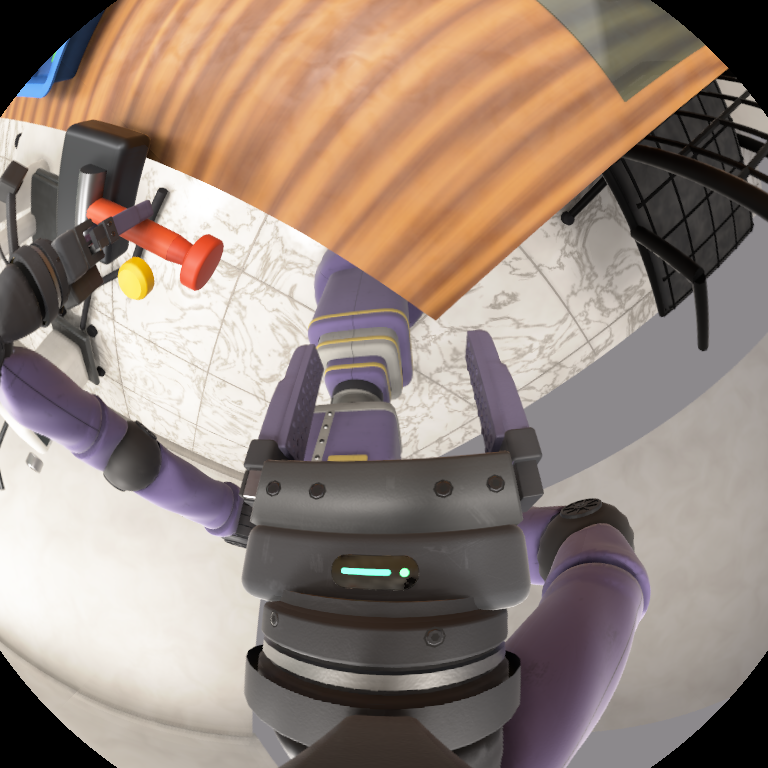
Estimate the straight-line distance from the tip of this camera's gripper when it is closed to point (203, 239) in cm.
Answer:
20.4

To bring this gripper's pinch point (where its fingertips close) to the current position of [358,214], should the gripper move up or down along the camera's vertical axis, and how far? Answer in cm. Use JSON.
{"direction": "up", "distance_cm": 15.9}

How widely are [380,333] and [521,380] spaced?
119.5cm

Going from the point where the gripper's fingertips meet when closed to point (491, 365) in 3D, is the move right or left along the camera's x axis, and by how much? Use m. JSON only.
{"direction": "right", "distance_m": 0.037}

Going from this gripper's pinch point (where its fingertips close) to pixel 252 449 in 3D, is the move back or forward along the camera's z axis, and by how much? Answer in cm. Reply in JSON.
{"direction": "back", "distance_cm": 4.2}

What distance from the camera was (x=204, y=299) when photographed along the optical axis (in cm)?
115.0

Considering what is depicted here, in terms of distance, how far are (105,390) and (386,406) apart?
291.1cm

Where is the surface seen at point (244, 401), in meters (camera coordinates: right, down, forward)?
(-0.939, 0.118, 1.736)

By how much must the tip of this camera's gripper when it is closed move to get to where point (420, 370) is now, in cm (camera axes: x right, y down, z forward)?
(19.0, -5.6, 135.6)

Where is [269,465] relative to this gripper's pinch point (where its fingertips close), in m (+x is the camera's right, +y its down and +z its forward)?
(-0.036, 0.039, -0.056)

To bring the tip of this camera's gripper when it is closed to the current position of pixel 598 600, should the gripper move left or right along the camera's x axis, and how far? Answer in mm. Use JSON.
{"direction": "right", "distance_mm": 90}

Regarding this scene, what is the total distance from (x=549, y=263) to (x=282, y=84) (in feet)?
3.88

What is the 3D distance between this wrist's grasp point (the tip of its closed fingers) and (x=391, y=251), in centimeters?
20.3

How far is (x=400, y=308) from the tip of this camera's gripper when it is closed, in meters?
0.57

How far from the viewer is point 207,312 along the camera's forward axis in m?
1.21

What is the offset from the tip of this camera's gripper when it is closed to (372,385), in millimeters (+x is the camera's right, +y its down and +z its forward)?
(-29, 19, 487)

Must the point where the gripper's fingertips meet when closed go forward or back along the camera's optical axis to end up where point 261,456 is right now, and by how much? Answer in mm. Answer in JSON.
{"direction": "back", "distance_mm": 45}

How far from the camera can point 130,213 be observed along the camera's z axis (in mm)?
136

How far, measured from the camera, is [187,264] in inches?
7.26

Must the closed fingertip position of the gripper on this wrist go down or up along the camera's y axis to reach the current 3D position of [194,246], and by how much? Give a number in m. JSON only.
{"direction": "up", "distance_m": 0.102}
